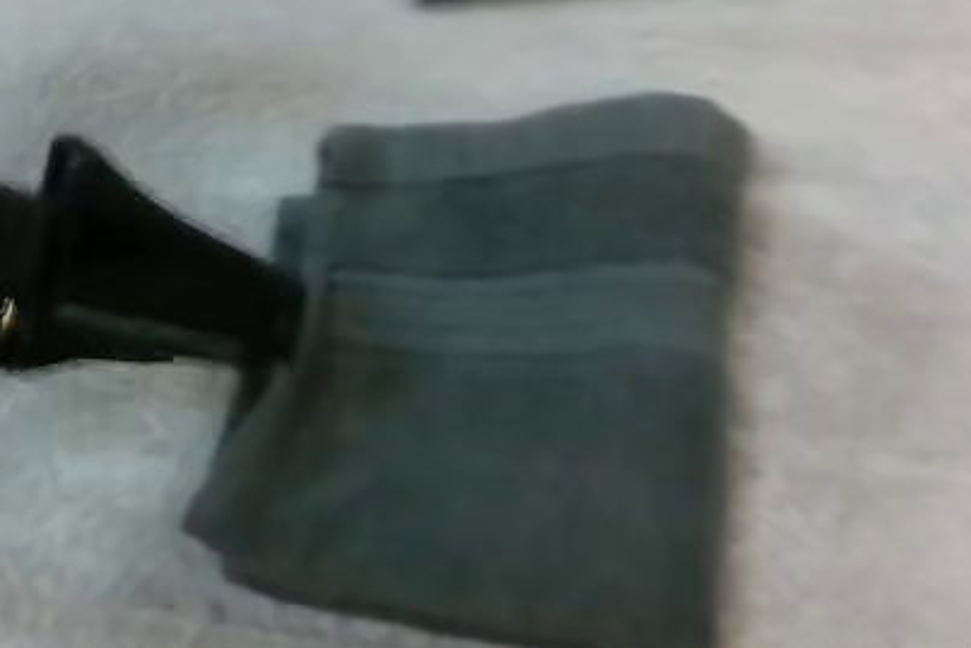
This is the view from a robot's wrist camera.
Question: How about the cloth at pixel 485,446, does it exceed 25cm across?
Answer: nope

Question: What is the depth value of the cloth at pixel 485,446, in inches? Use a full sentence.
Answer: The depth of the cloth at pixel 485,446 is 16.8in.

